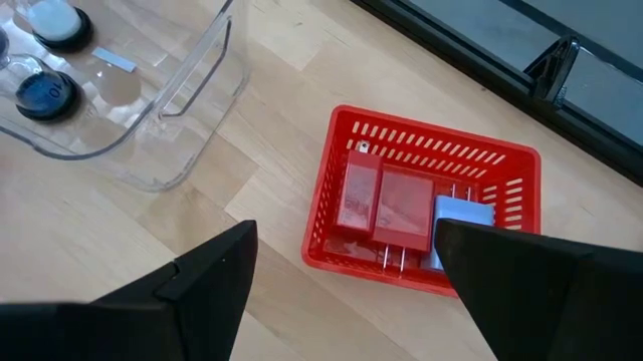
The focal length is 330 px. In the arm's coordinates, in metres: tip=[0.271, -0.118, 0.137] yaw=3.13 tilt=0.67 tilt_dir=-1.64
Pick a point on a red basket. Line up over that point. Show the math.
Red basket: at (422, 217)
Where the gripper would land: (328, 257)
Offset right in the picture ≈ 0.072 m
Offset up in the picture ≈ 0.031 m
Picture right, in the arm's axes = (cos(yaw), sin(yaw)) = (cos(3.13), sin(3.13)) = (-1.000, 0.012)
Picture up, in the arm's axes = (-sin(yaw), cos(yaw)) = (-0.012, -1.000)
Move = offset right × picture right + offset up × picture up = 0.072 × (-1.000, 0.012) + 0.031 × (-0.012, -1.000) = (-0.072, -0.030) m
Goal = tip + move = (0.271, -0.118) + (-0.072, -0.030) = (0.199, -0.148) m
Length of the move = √((-0.072)² + (-0.030)²) = 0.078 m
Lined up already (within 0.02 m)? 0.078 ≥ 0.02, so no
